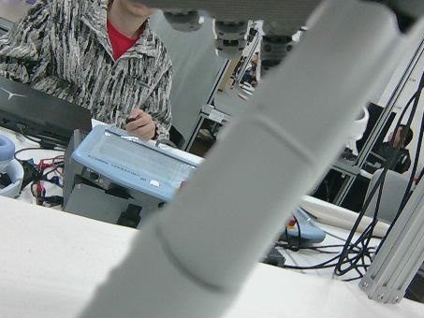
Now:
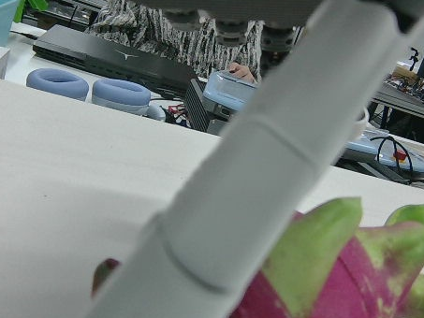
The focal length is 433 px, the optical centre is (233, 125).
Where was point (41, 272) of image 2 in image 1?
out of view
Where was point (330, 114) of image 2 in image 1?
moved
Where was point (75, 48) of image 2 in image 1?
out of view
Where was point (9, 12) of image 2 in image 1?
out of view
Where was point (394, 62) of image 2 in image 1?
moved
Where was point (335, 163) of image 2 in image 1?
hidden
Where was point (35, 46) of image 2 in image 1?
out of view
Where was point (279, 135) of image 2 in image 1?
moved
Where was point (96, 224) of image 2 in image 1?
out of view
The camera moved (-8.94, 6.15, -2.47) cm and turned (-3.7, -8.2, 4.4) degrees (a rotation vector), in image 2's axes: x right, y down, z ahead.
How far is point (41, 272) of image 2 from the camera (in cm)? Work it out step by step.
Same point in image 1: out of view, so can't triangulate
Estimated depth ≈ 23.1 cm
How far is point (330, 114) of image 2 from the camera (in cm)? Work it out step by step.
Same point in image 1: it moved, so can't triangulate
Estimated depth ≈ 7.4 cm
